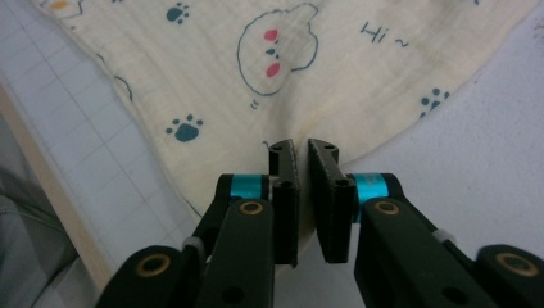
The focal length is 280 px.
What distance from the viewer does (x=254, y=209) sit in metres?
0.07

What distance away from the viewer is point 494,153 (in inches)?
5.12

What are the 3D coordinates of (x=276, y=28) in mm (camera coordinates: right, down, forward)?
(3, -74, 163)

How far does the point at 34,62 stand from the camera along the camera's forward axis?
169mm

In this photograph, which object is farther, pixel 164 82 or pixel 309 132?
pixel 164 82

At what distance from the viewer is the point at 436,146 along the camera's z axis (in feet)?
0.44

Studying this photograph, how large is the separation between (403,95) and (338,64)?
3.7 cm

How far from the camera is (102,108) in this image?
153 mm

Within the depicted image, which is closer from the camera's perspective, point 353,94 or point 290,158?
point 290,158

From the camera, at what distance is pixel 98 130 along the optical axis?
150mm

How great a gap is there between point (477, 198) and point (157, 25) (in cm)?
19.8

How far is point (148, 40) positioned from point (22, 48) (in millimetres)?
82

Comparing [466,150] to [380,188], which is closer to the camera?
[380,188]

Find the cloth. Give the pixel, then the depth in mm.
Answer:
(289,71), 153 mm

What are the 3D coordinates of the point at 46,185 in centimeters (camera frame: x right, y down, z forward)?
(-12.0, 1.7, 14.8)

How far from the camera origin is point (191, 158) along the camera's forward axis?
0.14 m

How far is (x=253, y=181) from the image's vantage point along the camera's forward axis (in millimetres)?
86

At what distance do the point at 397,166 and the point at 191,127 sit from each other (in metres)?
0.11
